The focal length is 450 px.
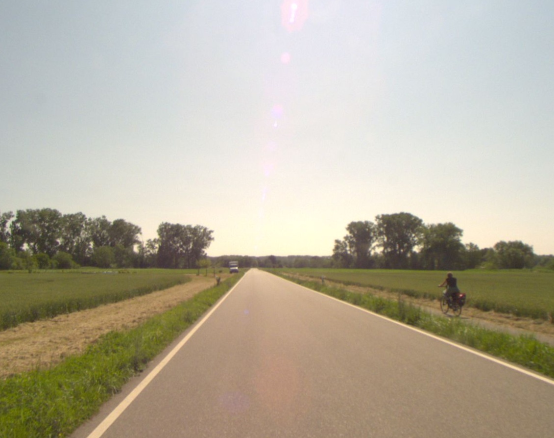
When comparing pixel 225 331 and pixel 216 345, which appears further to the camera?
pixel 225 331

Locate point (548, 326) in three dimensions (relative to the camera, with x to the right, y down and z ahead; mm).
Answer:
(8412, 3398, 14106)

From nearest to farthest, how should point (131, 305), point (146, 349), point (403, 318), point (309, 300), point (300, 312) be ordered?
1. point (146, 349)
2. point (403, 318)
3. point (300, 312)
4. point (309, 300)
5. point (131, 305)

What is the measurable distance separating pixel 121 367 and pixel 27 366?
13.1ft

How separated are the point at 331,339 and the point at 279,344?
142cm

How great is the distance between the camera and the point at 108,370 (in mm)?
5995

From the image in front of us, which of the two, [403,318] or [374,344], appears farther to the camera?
[403,318]

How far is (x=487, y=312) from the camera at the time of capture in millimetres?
18405

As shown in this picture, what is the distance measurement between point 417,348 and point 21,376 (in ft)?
25.0

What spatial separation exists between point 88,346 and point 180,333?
2249 millimetres

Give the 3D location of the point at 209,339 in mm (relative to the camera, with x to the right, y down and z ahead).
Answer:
(-1600, 2802, 10057)

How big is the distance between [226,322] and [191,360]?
547 cm

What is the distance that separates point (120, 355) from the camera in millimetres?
7368

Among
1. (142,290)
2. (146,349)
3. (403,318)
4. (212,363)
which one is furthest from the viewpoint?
(142,290)

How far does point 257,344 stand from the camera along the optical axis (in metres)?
9.25

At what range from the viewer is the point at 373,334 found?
1093cm

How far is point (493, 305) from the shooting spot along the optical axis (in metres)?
17.9

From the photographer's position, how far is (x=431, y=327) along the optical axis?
1130 cm

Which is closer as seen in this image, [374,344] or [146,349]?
[146,349]

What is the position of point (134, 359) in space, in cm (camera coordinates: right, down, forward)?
(-229, 225, 681)

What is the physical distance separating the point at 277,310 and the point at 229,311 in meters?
1.79

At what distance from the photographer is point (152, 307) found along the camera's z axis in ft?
70.6

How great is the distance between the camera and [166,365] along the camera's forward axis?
7.42 meters
